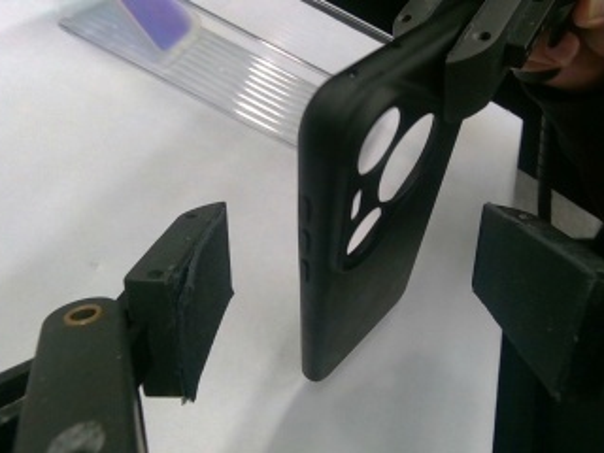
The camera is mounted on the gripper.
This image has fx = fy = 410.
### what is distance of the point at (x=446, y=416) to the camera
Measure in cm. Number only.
23.7

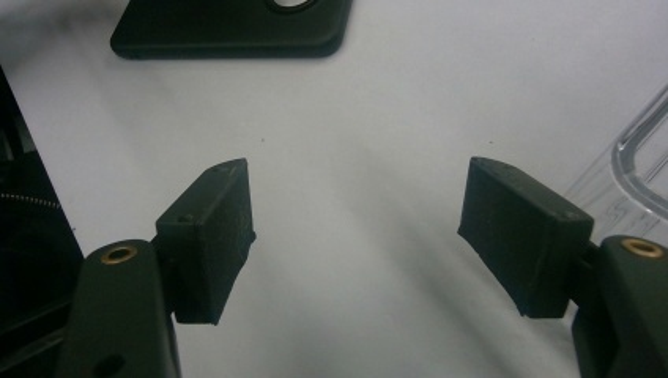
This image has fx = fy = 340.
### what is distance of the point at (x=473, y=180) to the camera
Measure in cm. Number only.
9.8

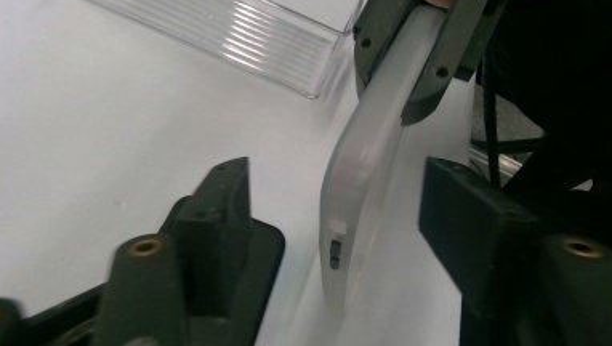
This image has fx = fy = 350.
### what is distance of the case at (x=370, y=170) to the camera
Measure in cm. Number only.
8.7

